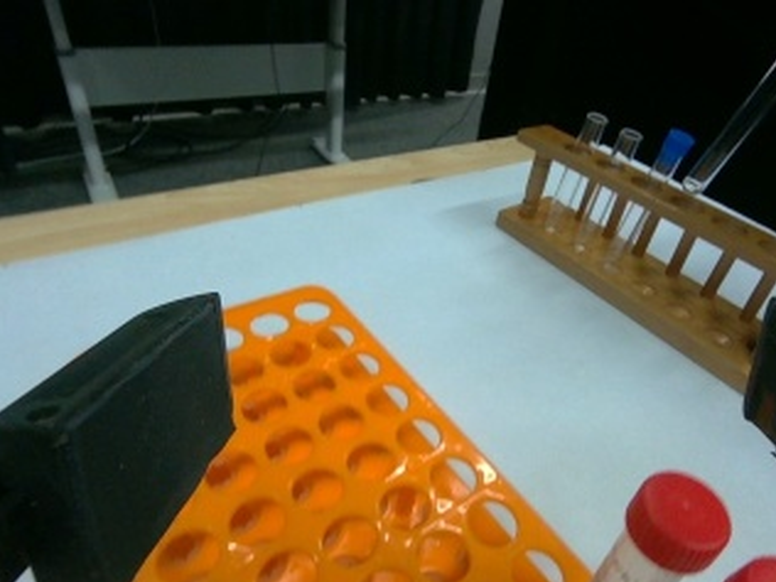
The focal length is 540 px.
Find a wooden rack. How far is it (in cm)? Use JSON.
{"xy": [676, 305], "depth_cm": 37.5}
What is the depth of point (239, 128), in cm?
203.0
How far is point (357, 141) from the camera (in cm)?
212.3
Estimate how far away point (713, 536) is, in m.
0.116
